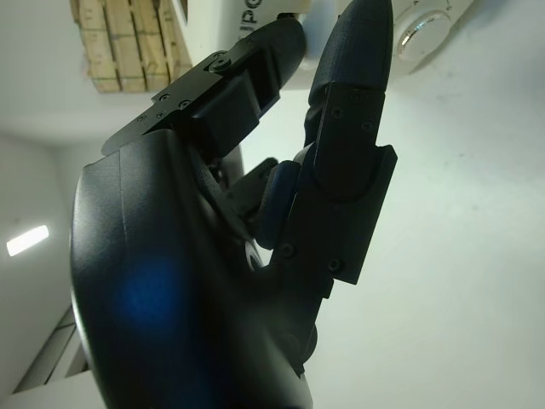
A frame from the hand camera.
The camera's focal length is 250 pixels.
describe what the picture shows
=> A black robotic hand reaches over a pale white surface toward a white device, with wooden slats in the background.
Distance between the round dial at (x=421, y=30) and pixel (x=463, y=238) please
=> 13 centimeters
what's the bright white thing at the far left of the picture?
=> It's a lit light fixture.
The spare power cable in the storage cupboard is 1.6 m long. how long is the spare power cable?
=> 1.6 m
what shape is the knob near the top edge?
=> It's round.
